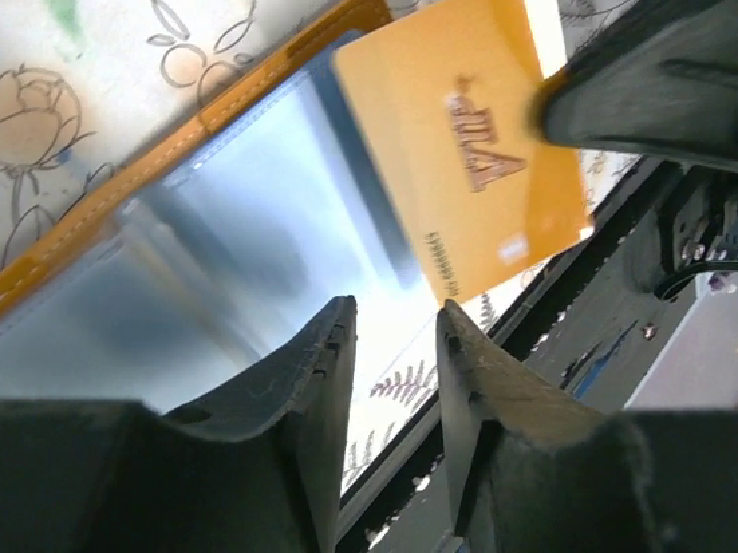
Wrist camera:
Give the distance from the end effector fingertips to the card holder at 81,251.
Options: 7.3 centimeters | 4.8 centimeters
7.3 centimeters
